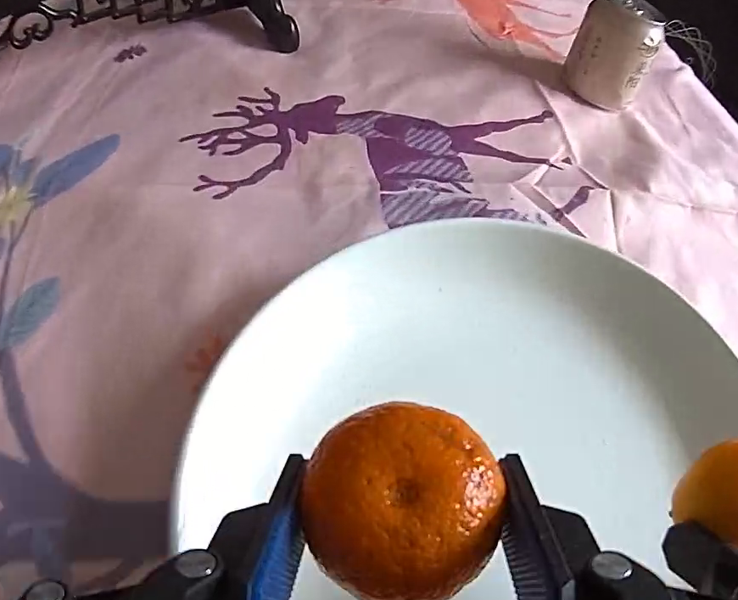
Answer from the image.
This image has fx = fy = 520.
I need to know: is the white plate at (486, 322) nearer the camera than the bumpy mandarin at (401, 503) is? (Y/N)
N
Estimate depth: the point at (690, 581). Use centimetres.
10.9 centimetres.
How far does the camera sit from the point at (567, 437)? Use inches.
Around 8.0 inches.
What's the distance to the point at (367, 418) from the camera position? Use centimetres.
It's about 10.6 centimetres away.
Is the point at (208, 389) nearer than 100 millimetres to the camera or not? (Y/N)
N
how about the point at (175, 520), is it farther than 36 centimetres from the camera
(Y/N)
N
